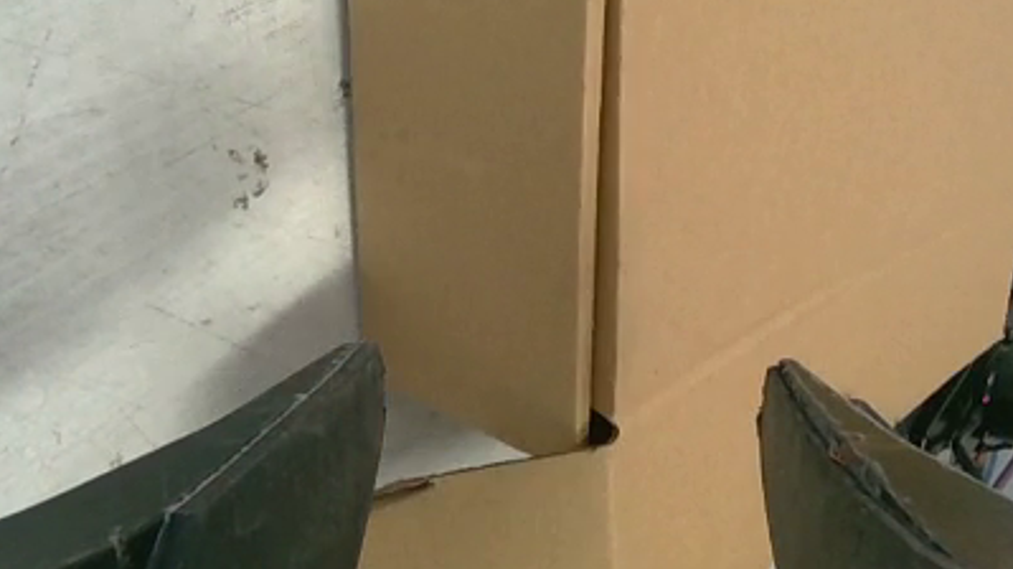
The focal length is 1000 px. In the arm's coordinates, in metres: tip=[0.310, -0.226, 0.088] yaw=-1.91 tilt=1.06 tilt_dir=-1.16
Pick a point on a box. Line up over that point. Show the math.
Box: at (811, 21)
Where the gripper would land: (275, 287)
Offset right in the picture ≈ 0.092 m
Offset up in the picture ≈ 0.051 m
Picture right, in the arm's axes = (cos(yaw), sin(yaw)) = (cos(-1.91), sin(-1.91)) = (-0.333, -0.943)
Picture up, in the arm's axes = (-sin(yaw), cos(yaw)) = (0.943, -0.333)
Move = offset right × picture right + offset up × picture up = 0.092 × (-0.333, -0.943) + 0.051 × (0.943, -0.333) = (0.017, -0.104) m
Target = tip + move = (0.310, -0.226) + (0.017, -0.104) = (0.327, -0.330) m
Length of the move = √(0.017² + (-0.104)²) = 0.105 m
Lined up already (within 0.02 m)? 0.105 ≥ 0.02, so no
